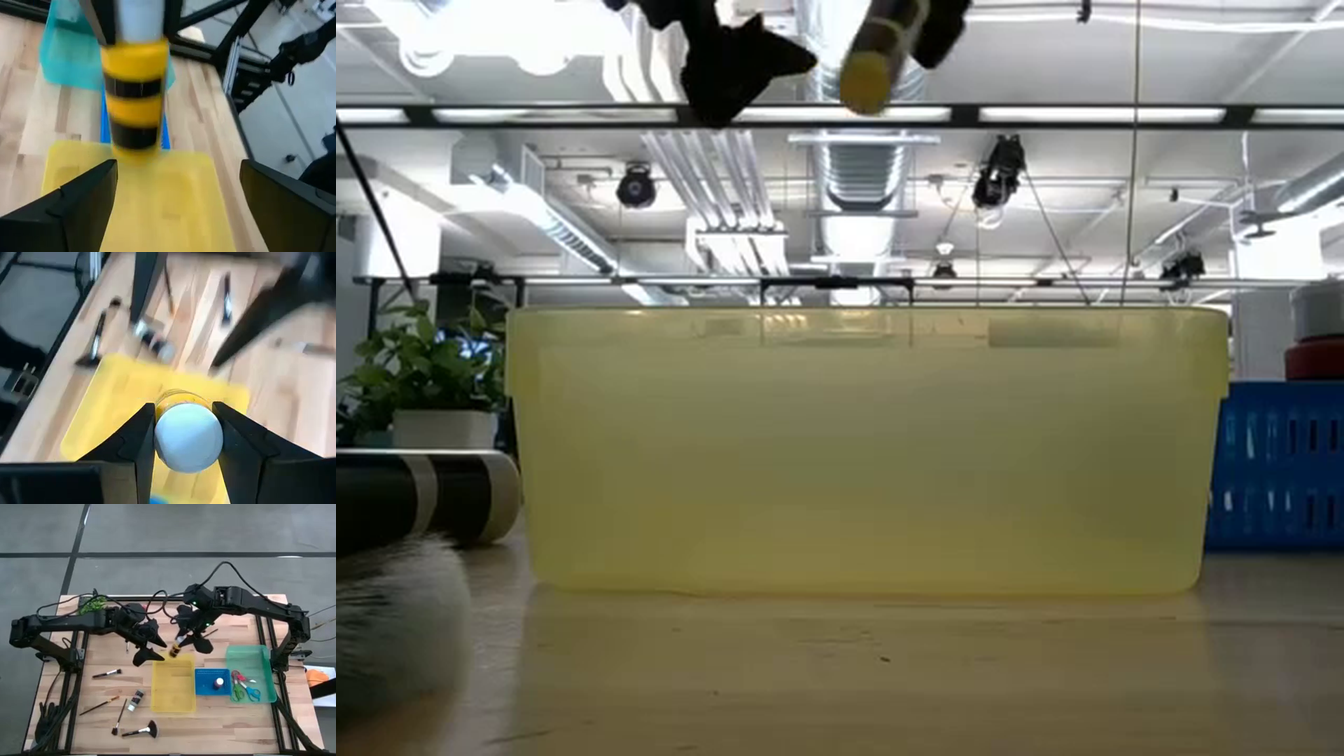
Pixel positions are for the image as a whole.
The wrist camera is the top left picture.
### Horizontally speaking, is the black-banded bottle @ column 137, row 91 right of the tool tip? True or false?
False

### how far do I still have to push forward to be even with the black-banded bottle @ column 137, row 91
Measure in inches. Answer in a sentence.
Projected onto the approach axis, the distance from the fingertips to the black-banded bottle @ column 137, row 91 comes to 0.4 inches.

